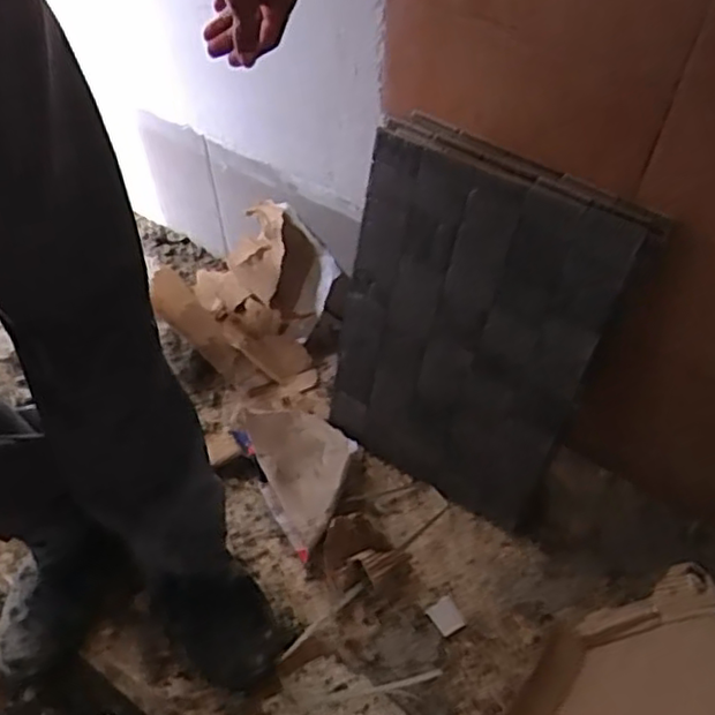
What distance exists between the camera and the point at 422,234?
2.720 feet

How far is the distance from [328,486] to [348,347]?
18.6cm

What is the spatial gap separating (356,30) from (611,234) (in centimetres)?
33.8

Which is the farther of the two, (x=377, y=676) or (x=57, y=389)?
(x=377, y=676)

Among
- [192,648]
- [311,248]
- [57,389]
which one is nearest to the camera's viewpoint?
[57,389]

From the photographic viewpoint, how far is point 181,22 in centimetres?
89.8

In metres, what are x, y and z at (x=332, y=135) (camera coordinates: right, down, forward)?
(-0.030, -0.273, 0.905)

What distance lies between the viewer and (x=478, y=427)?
90.1 centimetres

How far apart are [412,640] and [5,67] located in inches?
28.47

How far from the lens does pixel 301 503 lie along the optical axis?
0.961 meters

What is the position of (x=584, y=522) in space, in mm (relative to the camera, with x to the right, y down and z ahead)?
(306, 224, 994)

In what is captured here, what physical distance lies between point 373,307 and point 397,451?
20.9 centimetres

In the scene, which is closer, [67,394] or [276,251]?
[67,394]

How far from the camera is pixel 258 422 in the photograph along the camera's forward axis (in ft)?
3.429

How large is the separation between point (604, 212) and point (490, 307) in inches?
6.48

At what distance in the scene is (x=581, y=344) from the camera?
2.475 ft

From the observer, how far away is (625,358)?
970 mm

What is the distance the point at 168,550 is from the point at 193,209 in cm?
58.0

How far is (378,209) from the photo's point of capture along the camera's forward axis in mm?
831

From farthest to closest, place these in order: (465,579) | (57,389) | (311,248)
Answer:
1. (311,248)
2. (465,579)
3. (57,389)

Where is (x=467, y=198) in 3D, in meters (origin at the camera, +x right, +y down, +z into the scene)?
(0.116, -0.168, 0.778)

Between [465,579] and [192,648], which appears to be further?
[465,579]

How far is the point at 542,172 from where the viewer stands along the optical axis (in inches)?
28.80
